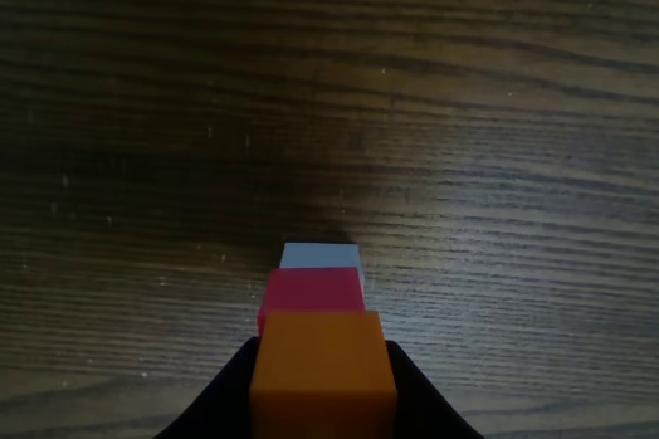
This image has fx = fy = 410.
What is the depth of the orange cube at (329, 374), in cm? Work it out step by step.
Physical size ≈ 2.5 cm
Opposite edges: (253, 374), (391, 374)
Size in pixels = 391 - 253 = 138 px
Depth = focal length · physical size / size in pixels = 410 · 2.5 / 138 = 7.4 cm
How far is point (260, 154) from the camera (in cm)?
13.8
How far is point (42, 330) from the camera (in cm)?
15.8
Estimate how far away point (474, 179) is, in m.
0.14
